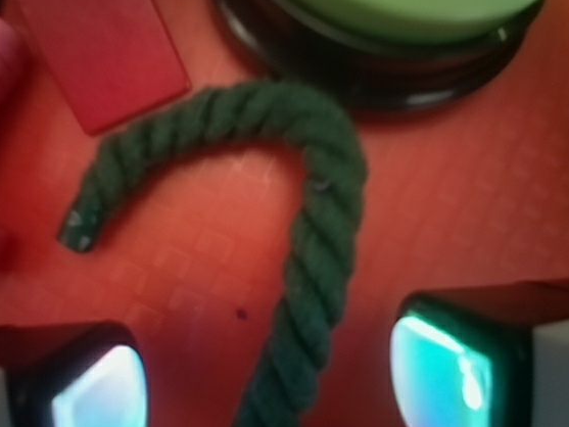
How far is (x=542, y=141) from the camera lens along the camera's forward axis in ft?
0.300

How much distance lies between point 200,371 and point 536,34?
0.132 metres

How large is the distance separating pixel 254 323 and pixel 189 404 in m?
0.026

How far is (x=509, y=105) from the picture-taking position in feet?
0.298

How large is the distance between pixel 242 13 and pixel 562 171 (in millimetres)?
95

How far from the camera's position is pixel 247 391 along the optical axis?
0.061m

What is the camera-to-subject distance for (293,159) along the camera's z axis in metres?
0.085

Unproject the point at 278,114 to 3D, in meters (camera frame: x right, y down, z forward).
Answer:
(-0.001, -0.021, 0.072)

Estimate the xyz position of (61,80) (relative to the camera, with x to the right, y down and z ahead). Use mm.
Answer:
(-53, -32, 76)

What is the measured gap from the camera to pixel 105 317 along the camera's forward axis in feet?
0.259

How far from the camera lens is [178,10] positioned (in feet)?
0.279

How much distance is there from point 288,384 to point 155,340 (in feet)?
0.127

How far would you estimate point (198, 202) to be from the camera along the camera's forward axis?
0.271 ft

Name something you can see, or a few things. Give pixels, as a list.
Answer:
- rope (321, 230)

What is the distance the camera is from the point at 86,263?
7.9cm
